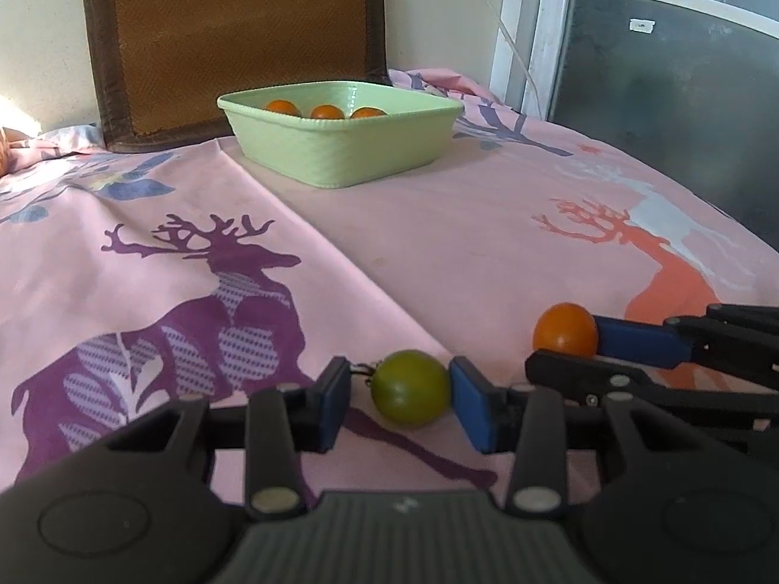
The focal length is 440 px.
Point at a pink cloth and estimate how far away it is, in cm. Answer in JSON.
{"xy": [83, 294], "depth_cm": 17.9}
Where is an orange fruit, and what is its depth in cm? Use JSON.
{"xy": [565, 329], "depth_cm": 17.2}
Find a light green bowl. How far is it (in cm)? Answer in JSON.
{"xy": [321, 152], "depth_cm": 28.3}
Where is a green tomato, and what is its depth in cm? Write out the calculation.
Pixel: (410, 385)
Edges: (370, 388), (450, 388)
Size in pixels = 450 - 370 = 80 px
True size ~ 2.6 cm
Depth = focal length * true size / size in pixels = 440 * 2.6 / 80 = 14.3 cm
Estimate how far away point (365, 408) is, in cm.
15.5
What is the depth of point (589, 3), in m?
0.556
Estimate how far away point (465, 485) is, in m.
0.131
